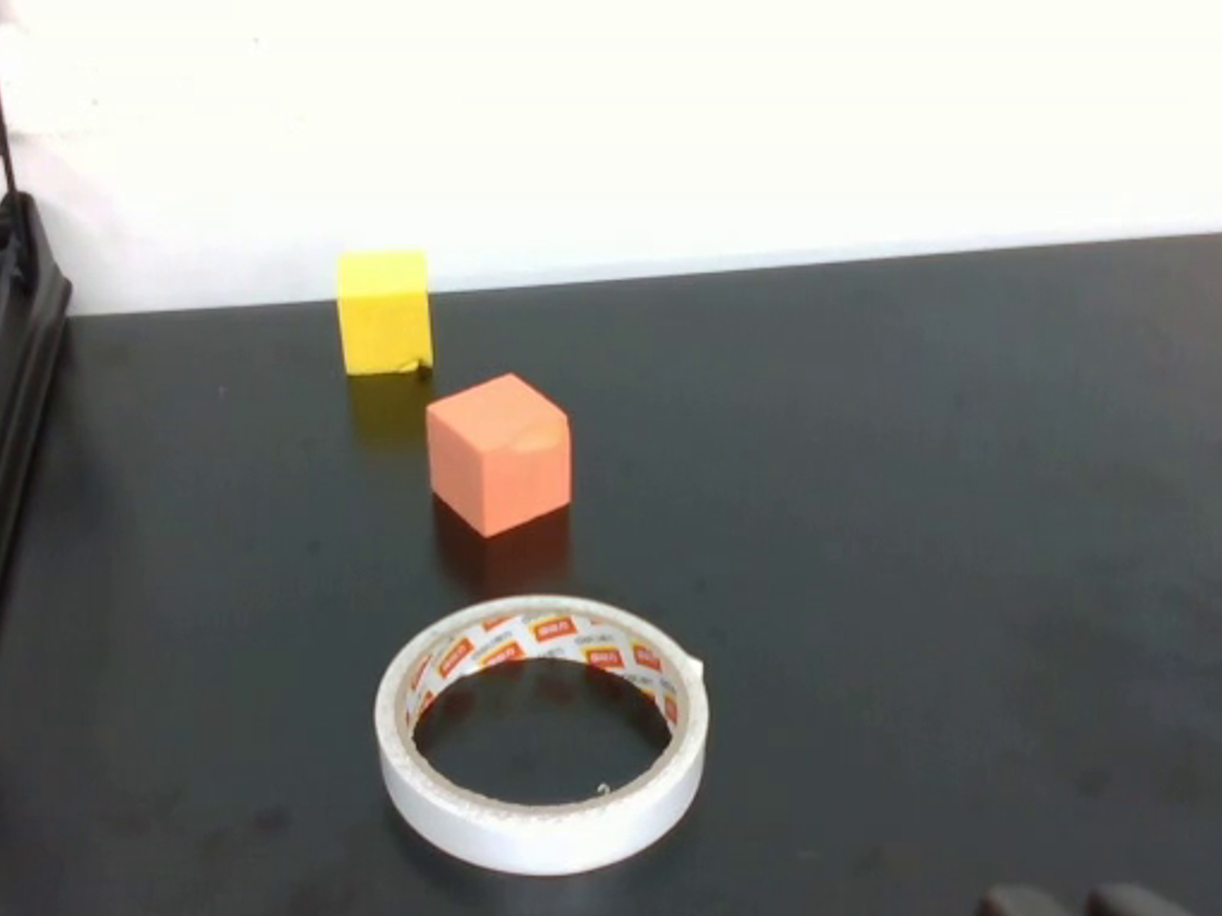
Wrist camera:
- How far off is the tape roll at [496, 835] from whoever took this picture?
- 14.6 inches
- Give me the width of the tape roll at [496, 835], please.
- 3.5 inches
